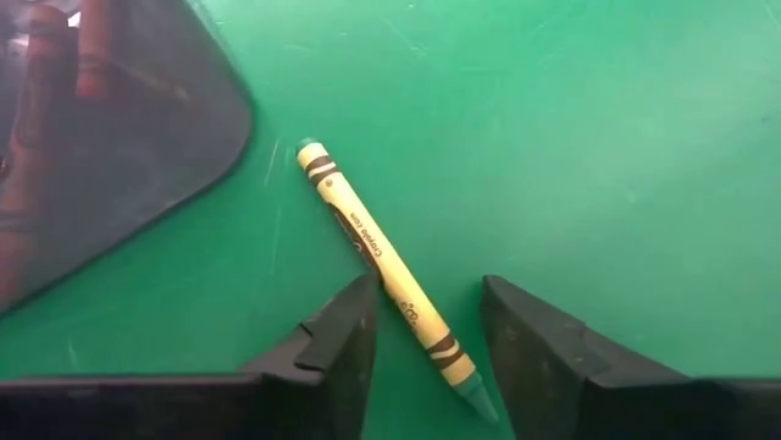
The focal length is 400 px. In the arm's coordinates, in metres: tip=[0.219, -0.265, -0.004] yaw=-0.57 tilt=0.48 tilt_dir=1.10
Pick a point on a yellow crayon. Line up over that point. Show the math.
Yellow crayon: at (380, 264)
Going straight down, the gripper lands at: (430, 292)
Gap right in the image: about -0.014 m
Gap up in the image: about 0.007 m
Image right, in the arm's axes = (cos(yaw), sin(yaw)) = (cos(-0.57), sin(-0.57)) = (0.842, -0.540)
Image up, in the arm's axes = (-sin(yaw), cos(yaw)) = (0.540, 0.842)
Move = gap right * image right + gap up * image up = -0.014 * (0.842, -0.540) + 0.007 * (0.540, 0.842) = (-0.008, 0.013) m
New position = tip + move = (0.219, -0.265) + (-0.008, 0.013) = (0.211, -0.252) m
Length of the move = sqrt((-0.008)^2 + 0.013^2) = 0.015 m
Lined up to begin with (within 0.02 m)? 0.015 < 0.02, so yes
